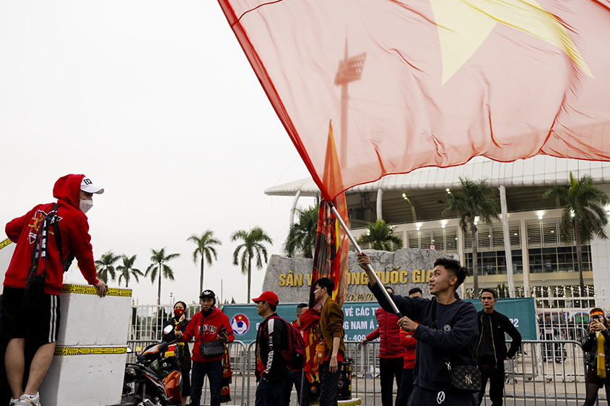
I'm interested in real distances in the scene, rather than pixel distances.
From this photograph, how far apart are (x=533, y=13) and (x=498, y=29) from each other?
313mm

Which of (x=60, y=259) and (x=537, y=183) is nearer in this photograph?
(x=60, y=259)

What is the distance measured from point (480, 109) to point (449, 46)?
568 millimetres

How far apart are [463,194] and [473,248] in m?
5.59

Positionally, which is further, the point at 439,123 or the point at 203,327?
the point at 203,327

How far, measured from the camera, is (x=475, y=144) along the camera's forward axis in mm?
5152

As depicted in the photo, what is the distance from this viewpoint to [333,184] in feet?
15.3

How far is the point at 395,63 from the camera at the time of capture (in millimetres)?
4948

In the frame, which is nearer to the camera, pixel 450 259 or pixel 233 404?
pixel 450 259

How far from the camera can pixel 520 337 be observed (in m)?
8.88

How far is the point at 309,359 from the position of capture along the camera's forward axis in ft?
29.0

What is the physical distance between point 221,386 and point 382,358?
2.34 metres

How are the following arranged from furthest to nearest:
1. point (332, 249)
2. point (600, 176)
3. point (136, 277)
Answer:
point (136, 277) > point (600, 176) > point (332, 249)

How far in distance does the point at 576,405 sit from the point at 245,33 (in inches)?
426

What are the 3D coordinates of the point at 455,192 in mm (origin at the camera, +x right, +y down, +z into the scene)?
(12437, -847, 53453)

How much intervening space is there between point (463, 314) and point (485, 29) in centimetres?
232

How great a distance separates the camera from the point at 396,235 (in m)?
65.1

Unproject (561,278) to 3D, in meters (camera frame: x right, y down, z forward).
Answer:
(23.90, 7.03, 60.23)

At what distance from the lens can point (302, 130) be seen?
464 centimetres

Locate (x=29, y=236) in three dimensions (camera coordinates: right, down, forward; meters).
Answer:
(-1.98, 0.23, 5.03)

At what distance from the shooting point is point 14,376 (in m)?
4.78

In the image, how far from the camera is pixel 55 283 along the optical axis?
4984mm

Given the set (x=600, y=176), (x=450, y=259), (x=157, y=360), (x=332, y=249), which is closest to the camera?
(x=450, y=259)
